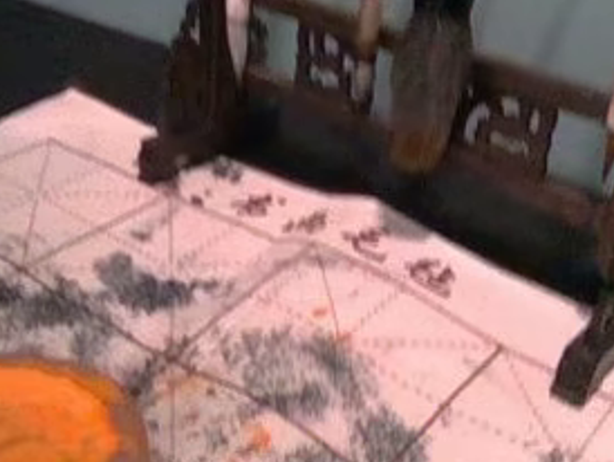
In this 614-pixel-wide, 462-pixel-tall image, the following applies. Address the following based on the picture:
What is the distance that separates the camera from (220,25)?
1.527 ft

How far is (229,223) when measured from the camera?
0.45m

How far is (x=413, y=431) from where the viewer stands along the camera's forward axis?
330 millimetres

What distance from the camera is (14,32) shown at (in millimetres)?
673

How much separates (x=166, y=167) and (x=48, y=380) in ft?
0.61

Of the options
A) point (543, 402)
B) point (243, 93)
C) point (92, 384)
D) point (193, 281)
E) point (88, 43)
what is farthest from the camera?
point (88, 43)

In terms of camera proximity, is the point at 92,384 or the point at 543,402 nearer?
the point at 92,384

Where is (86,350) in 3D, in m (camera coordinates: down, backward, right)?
(0.050, -0.362, -0.092)

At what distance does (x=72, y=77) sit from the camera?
1.985 feet

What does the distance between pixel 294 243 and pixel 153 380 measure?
0.366 ft

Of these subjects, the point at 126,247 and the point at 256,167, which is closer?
the point at 126,247

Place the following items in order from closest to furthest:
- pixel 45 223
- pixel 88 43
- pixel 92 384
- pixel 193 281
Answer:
1. pixel 92 384
2. pixel 193 281
3. pixel 45 223
4. pixel 88 43

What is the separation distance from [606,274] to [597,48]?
0.18m

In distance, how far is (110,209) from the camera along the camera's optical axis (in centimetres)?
46.0

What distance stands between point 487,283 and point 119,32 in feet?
1.30

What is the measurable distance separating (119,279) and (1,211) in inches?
3.61

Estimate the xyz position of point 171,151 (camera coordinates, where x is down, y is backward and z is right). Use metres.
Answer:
(-0.044, -0.483, -0.075)

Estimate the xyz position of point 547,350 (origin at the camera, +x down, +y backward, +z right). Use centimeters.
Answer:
(5.1, -37.6, 10.1)

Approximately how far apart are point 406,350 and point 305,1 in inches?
7.07

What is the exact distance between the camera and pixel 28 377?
0.32m

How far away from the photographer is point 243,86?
47.7 centimetres

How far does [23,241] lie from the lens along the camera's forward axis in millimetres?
431
